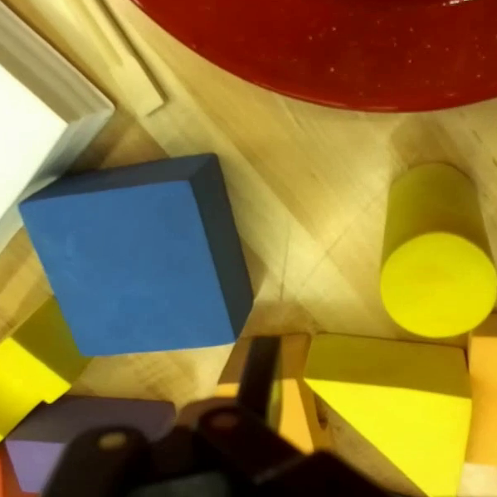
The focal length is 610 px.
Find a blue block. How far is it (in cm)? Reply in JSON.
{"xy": [129, 225], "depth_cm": 24.0}
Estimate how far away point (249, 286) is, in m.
0.29
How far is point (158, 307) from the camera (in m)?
0.26
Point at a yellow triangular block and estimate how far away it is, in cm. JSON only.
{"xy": [391, 382], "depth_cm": 26.5}
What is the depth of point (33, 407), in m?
0.33
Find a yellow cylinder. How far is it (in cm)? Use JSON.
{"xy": [439, 270], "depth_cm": 19.2}
